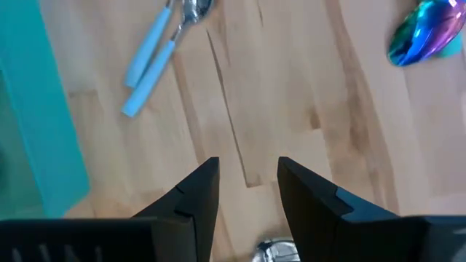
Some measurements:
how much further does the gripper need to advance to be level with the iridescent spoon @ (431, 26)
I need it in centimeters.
13.3
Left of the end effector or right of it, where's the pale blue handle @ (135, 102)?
left
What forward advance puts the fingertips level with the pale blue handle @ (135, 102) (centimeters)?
14.0
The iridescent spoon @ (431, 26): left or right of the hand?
right
